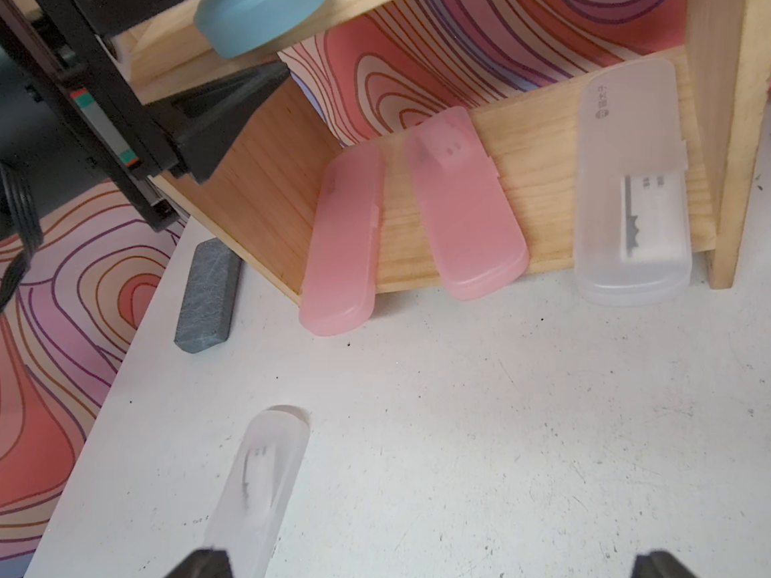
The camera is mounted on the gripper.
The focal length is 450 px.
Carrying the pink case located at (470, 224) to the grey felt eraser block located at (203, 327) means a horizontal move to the left in the frame.
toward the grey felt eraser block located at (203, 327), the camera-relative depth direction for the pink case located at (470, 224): farther
